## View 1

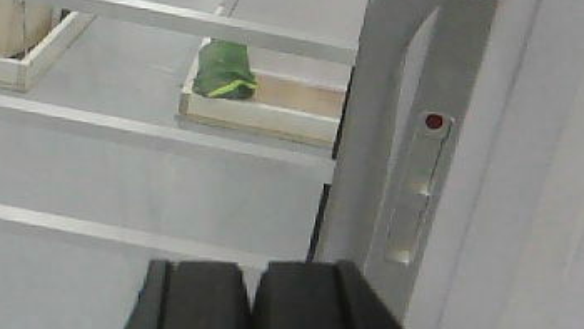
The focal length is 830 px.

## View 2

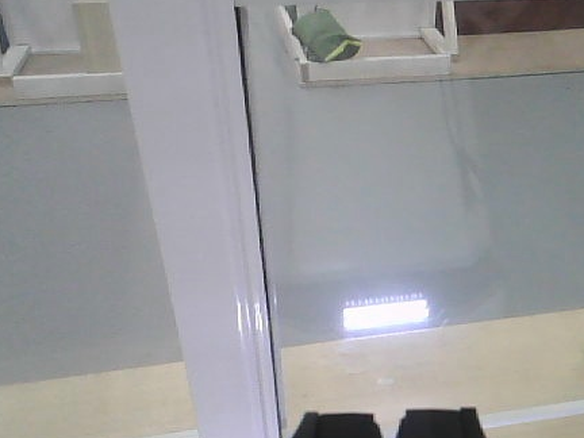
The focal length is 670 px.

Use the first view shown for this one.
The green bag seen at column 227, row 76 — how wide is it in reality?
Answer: About 0.029 m.
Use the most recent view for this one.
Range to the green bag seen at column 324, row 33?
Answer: About 0.486 m.
